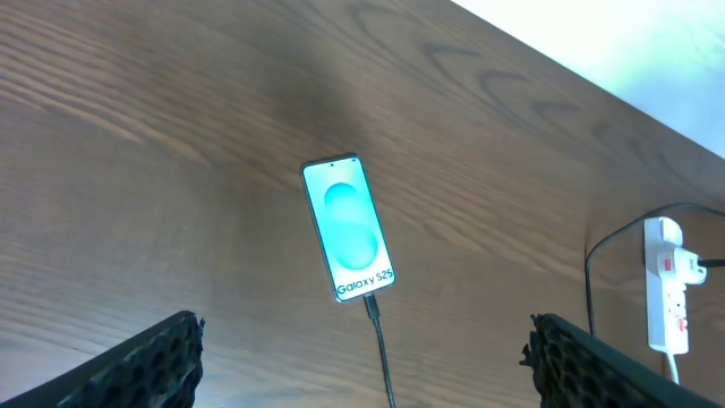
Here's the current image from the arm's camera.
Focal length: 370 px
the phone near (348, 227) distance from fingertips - 29.3cm
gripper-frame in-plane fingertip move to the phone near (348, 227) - 1.8cm left and 12.0cm down
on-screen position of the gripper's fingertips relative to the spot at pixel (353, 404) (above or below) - above
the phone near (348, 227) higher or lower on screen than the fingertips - higher
